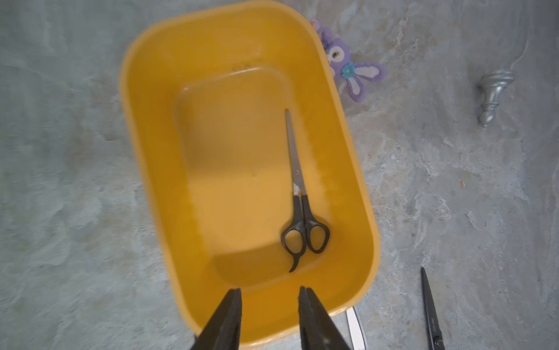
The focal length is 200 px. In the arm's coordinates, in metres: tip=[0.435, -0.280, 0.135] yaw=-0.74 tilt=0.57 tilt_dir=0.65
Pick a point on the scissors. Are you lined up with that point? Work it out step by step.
Scissors: at (303, 222)
Spot straight below the gripper: (261, 244)
Gap right in the image ≈ 0.043 m
Gap up in the image ≈ 0.021 m
Image right, in the arm's axes = (cos(yaw), sin(yaw)) = (cos(-0.74), sin(-0.74)) = (0.738, -0.674)
Image up, in the arm's axes = (-sin(yaw), cos(yaw)) = (0.674, 0.738)
Move = gap right × image right + gap up × image up = 0.043 × (0.738, -0.674) + 0.021 × (0.674, 0.738) = (0.046, -0.013) m
New position = tip + move = (0.435, -0.280) + (0.046, -0.013) = (0.481, -0.293) m
Length of the move = √(0.046² + (-0.013)²) = 0.048 m
Lined up (within 0.02 m)? 0.048 ≥ 0.02, so no
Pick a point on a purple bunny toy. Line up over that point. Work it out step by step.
Purple bunny toy: at (346, 69)
Spot straight below the gripper: (261, 244)
Gap right in the image ≈ 0.096 m
Gap up in the image ≈ 0.180 m
Image right, in the arm's axes = (cos(yaw), sin(yaw)) = (cos(-0.74), sin(-0.74)) = (0.738, -0.674)
Image up, in the arm's axes = (-sin(yaw), cos(yaw)) = (0.674, 0.738)
Move = gap right × image right + gap up × image up = 0.096 × (0.738, -0.674) + 0.180 × (0.674, 0.738) = (0.192, 0.068) m
New position = tip + move = (0.435, -0.280) + (0.192, 0.068) = (0.627, -0.212) m
Length of the move = √(0.192² + 0.068²) = 0.204 m
Lined up to begin with (within 0.02 m)? 0.204 ≥ 0.02, so no
